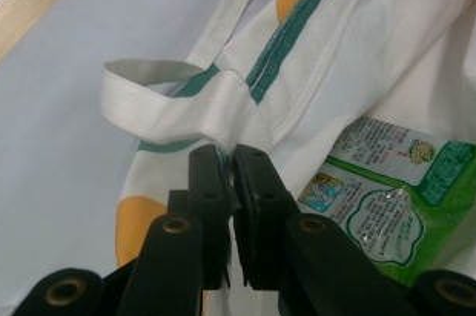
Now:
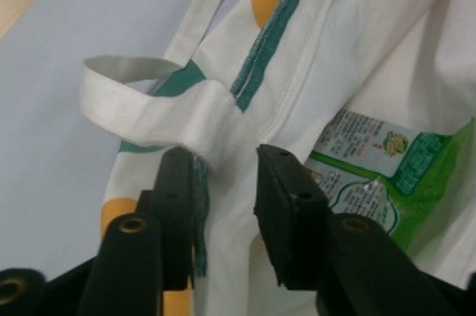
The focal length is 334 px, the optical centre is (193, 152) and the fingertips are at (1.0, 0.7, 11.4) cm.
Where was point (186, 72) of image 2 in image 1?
[207, 74]
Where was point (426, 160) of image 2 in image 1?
[454, 169]
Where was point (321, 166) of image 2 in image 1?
[342, 173]
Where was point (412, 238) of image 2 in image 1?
[439, 249]
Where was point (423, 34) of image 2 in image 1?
[447, 44]
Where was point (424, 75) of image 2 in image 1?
[449, 84]
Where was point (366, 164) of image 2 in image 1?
[389, 172]
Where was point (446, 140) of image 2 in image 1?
out of view
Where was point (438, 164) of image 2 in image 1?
[467, 174]
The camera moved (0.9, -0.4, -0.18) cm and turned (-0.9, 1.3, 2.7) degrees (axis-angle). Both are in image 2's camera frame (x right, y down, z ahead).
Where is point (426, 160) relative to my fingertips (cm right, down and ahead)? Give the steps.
Match in image 1: (454, 169)
Lens distortion: small, but the shift is too small to rely on once the turn is undone
Depth ≈ 22.4 cm
Right of the camera = (x - centre x) · depth / focal length = (426 - 193) · 22.4 / 334 = 15.6 cm
Down from the camera = (y - centre y) · depth / focal length = (160 - 152) · 22.4 / 334 = 0.5 cm
From the fingertips = (right, down, depth) - fingertips = (15.6, 0.5, 22.4) - (1.0, 0.7, 11.4) = (14.6, -0.2, 11.0) cm
Would closing now pinch that exact spot? no
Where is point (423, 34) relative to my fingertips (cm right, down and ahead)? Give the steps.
Match in image 1: (447, 44)
Lens distortion: small
Corrected for the turn = (447, 44) rotated by (0.9, -1.3, -2.7) degrees = (431, 28)
Disparity in x = 431 - 423 = 8 px, too small to triangulate
Depth ≈ 27.1 cm
Right of the camera ≈ 18.8 cm
Down from the camera ≈ -9.7 cm
From the fingertips = (right, down, depth) - fingertips = (18.8, -9.7, 27.1) - (1.0, 0.7, 11.4) = (17.8, -10.4, 15.7) cm
Would closing now pinch that exact spot? no
